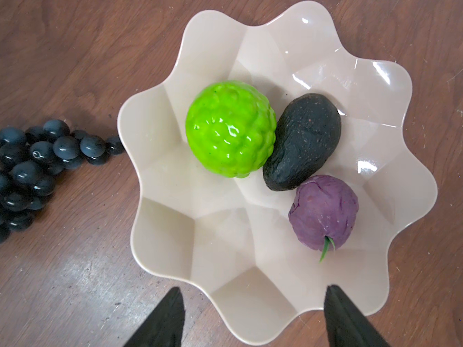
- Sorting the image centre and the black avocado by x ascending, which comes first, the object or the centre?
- the centre
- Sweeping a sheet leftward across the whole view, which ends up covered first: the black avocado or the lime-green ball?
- the black avocado
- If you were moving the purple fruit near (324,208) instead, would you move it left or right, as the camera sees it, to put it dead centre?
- left
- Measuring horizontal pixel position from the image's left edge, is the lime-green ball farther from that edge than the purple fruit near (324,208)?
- no
